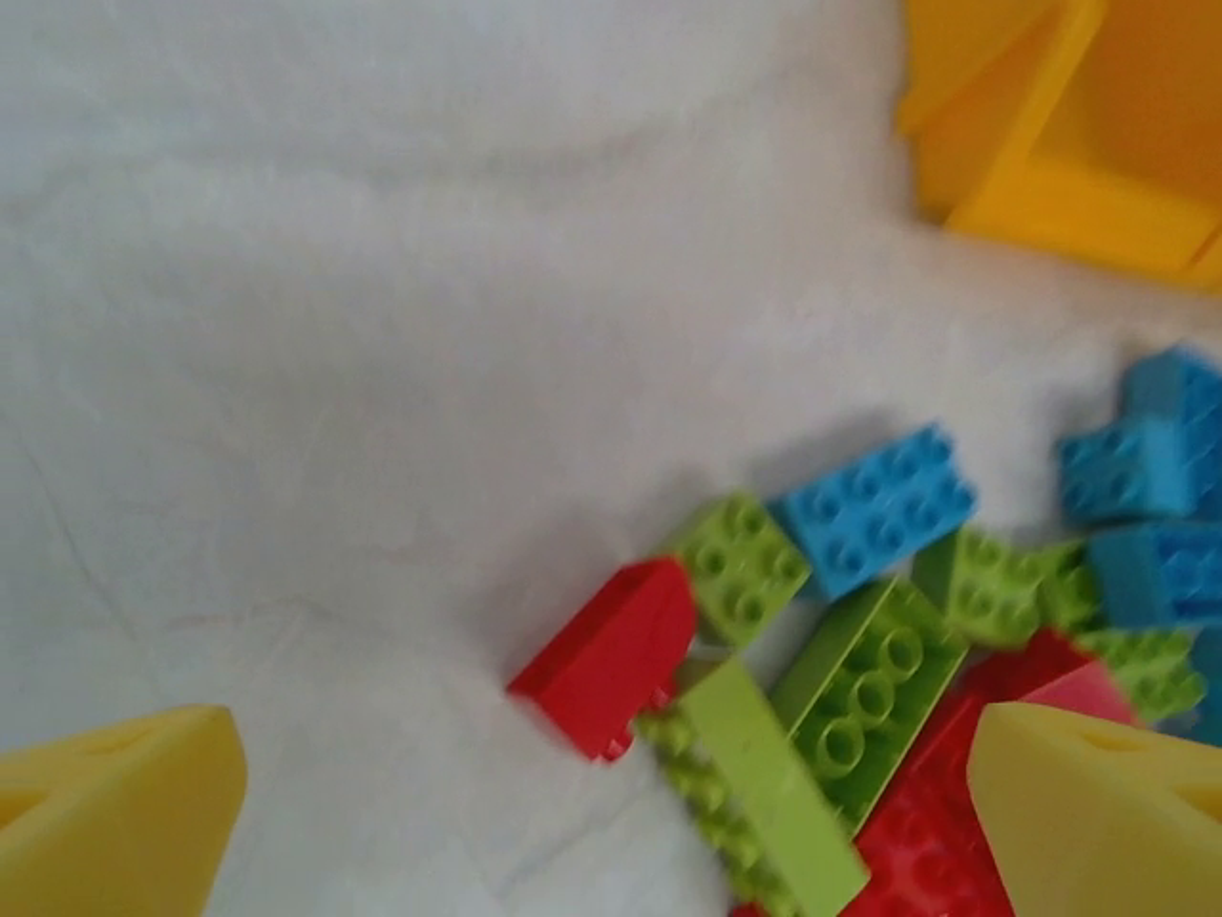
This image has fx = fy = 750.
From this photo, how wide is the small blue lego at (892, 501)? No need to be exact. 3 cm
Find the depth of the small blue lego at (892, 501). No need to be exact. 22 cm
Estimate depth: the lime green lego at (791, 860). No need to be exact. 17 cm
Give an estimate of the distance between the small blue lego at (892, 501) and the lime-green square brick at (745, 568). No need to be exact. 5 cm
